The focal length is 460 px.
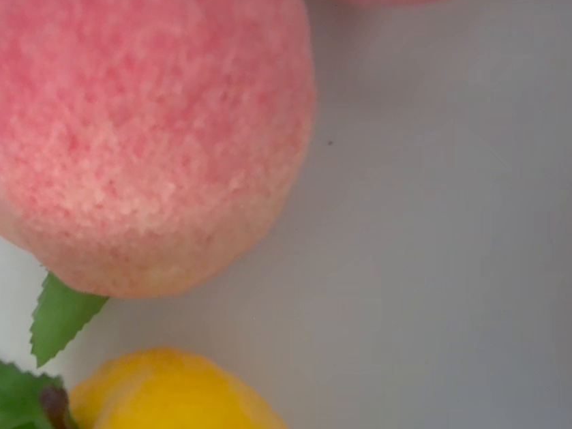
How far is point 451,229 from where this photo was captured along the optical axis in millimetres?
127

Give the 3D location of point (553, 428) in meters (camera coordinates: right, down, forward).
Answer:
(0.056, 0.045, 0.125)

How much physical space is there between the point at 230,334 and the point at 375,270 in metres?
0.039

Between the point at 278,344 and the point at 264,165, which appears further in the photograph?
the point at 278,344

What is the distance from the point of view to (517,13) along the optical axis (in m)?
0.131

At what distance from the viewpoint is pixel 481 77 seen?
13.0cm

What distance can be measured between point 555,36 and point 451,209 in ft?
0.133

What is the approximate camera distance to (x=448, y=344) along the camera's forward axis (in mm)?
125

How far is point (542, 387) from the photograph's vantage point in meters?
0.126

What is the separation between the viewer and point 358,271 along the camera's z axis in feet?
0.411

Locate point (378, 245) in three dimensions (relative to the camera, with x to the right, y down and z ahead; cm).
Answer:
(2.0, 0.8, 12.6)

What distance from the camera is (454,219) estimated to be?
0.418 feet

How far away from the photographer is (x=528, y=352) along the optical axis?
0.414 feet

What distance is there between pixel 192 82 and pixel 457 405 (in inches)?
3.87

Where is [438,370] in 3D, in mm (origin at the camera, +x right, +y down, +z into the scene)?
(33, 35, 125)

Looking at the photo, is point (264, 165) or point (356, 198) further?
point (356, 198)

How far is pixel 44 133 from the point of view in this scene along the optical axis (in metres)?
0.059

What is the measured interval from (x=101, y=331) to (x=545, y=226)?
0.357 ft

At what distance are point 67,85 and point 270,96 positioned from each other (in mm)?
30
